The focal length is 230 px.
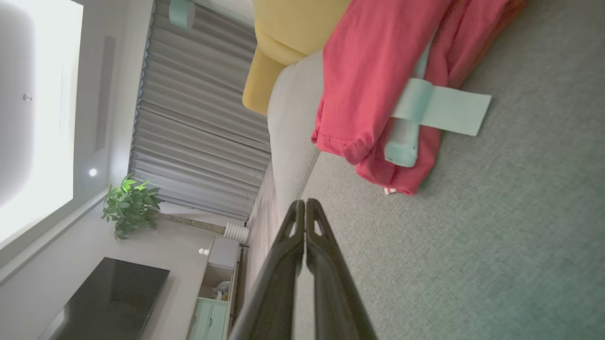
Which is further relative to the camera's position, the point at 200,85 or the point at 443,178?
the point at 200,85

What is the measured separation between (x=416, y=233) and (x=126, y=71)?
4111 millimetres

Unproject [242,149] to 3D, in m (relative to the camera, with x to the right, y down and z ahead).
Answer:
(-0.971, -0.637, 3.743)

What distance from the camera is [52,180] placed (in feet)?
8.274

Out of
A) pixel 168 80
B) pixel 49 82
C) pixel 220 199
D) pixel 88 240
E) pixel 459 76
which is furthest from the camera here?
pixel 220 199

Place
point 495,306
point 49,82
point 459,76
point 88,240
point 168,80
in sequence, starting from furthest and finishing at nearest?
point 168,80, point 88,240, point 49,82, point 459,76, point 495,306

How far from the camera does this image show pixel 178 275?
9.191 feet

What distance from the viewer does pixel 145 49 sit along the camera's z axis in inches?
117.69

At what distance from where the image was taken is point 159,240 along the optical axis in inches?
125.34

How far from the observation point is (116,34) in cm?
276.5

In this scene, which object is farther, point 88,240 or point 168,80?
point 168,80

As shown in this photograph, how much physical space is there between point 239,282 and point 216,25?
3400 mm

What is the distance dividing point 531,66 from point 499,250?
96 mm

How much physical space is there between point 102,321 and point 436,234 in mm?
2827

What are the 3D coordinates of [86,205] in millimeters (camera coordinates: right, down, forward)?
(-3002, 229, 3142)

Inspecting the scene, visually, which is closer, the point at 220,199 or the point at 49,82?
the point at 49,82

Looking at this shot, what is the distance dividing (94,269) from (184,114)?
88.52 inches

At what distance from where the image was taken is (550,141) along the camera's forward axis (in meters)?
0.101

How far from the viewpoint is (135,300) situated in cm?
223.6

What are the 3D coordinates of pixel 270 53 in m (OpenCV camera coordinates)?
(-0.278, -1.174, 2.003)

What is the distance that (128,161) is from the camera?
3526mm

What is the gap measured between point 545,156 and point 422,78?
7.9 centimetres

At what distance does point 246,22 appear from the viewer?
3053 millimetres
